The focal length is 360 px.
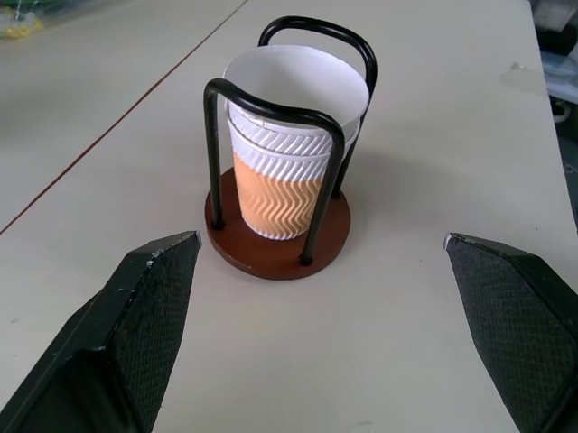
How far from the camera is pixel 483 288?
0.08 metres

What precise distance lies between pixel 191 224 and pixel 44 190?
0.11m

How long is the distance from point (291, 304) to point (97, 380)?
0.552 ft

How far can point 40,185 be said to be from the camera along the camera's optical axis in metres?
0.25

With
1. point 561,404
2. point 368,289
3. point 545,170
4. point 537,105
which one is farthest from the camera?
point 537,105

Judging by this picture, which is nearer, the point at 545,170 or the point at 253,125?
the point at 253,125

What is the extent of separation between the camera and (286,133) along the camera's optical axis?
0.16 metres

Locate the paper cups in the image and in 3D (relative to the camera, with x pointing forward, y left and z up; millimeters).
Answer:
(286, 143), at (160, 1, 33)

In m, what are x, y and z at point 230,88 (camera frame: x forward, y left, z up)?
(0.148, 0.024, 0.054)

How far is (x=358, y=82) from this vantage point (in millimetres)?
184

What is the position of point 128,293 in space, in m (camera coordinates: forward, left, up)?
(0.064, 0.029, -0.014)

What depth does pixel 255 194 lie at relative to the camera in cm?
19.9

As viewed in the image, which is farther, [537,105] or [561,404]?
[537,105]

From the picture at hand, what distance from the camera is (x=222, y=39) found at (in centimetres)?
38.8

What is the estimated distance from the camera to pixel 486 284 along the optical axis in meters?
0.08

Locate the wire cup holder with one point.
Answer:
(275, 248)

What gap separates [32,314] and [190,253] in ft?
0.54

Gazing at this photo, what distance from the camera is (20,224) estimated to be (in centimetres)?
22.9

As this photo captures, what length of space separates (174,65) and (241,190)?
0.698 ft
